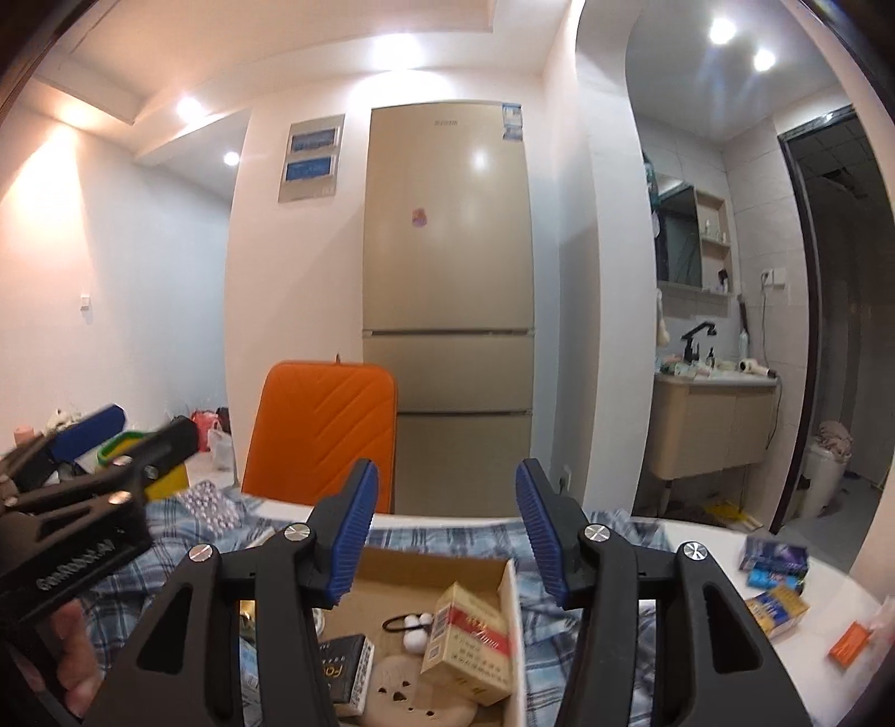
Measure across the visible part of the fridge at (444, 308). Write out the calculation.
Real size ≈ 51.7 cm
Endpoints: (363, 308), (533, 308)
Apparent size = 533 - 363 = 170 px
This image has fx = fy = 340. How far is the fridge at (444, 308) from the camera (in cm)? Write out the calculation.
Distance = focal length * real size / apparent size = 340 * 51.7 / 170 = 103.4 cm
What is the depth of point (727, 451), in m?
1.13
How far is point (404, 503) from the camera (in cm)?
109.7
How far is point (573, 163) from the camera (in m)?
1.17
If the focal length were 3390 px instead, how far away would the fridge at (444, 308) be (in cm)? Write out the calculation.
Distance = focal length * real size / apparent size = 3390 * 51.7 / 170 = 1031.0 cm
